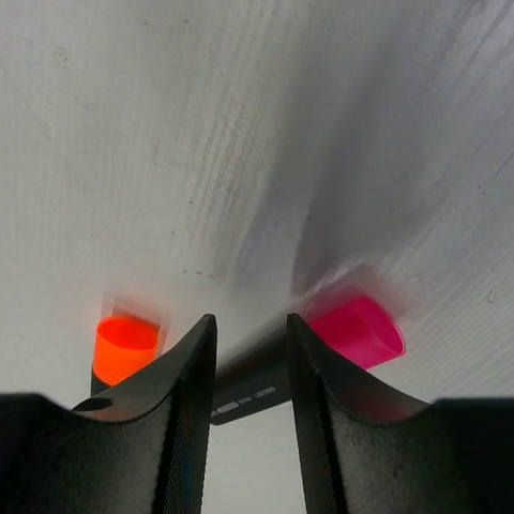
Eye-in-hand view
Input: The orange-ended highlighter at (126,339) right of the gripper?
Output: no
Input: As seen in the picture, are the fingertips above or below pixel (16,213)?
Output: below
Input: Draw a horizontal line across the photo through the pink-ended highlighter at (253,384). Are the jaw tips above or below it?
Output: above
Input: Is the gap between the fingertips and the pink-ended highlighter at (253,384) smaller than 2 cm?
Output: no
